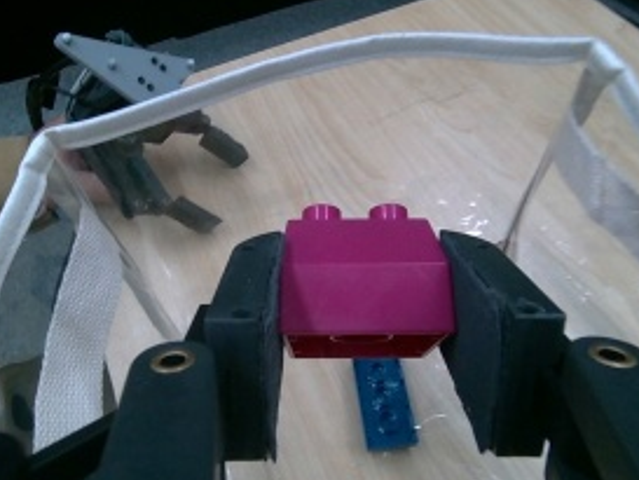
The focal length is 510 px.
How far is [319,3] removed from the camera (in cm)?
161.5

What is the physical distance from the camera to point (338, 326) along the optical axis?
9.1cm

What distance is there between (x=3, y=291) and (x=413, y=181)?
327 millimetres

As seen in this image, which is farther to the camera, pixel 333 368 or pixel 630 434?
pixel 333 368

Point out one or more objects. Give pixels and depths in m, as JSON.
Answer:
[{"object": "magenta toy brick", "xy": [363, 286], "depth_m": 0.093}]

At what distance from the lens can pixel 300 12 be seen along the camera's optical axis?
5.223 ft

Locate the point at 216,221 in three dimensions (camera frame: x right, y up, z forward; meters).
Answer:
(-0.083, 0.015, 0.408)

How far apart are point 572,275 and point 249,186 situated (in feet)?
0.88

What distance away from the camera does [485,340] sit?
78 mm

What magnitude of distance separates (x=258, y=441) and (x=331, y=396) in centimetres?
27.2

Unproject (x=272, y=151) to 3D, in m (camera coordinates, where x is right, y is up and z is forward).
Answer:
(-0.043, 0.081, 0.464)

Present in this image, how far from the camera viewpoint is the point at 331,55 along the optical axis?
8.12 inches

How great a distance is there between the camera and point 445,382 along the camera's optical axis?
0.34 meters

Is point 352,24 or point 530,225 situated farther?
point 352,24

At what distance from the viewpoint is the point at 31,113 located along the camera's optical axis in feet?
1.32

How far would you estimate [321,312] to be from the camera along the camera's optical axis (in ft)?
0.30

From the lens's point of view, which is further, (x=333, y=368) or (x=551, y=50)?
(x=333, y=368)
